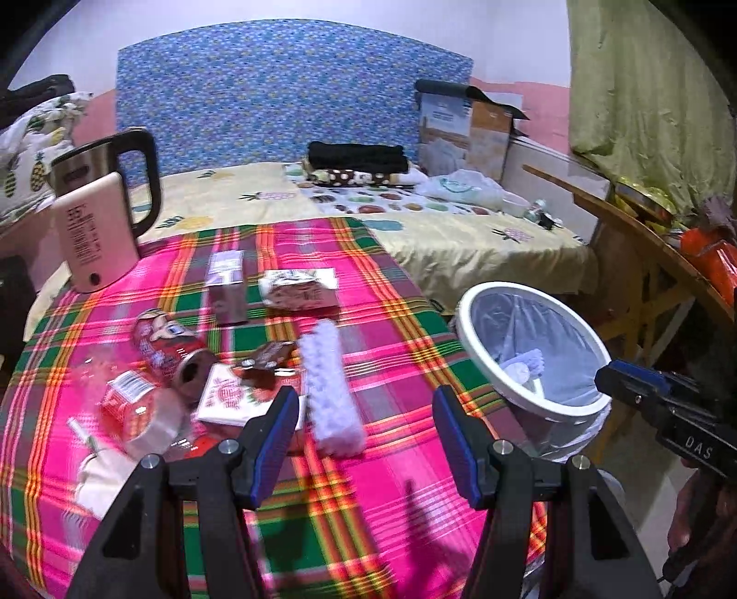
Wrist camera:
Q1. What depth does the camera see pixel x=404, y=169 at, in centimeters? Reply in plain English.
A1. From the viewpoint of this photo, pixel x=404, y=169 is 108.5 cm away.

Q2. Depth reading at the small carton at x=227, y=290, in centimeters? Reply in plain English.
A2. The distance between the lens and the small carton at x=227, y=290 is 24.6 cm.

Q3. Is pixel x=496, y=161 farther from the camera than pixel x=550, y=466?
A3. yes

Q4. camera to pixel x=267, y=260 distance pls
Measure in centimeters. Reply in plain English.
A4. From the viewpoint of this photo, pixel x=267, y=260 is 37.6 cm away.

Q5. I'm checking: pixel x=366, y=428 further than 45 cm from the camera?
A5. no

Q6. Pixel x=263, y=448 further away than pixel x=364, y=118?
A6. no

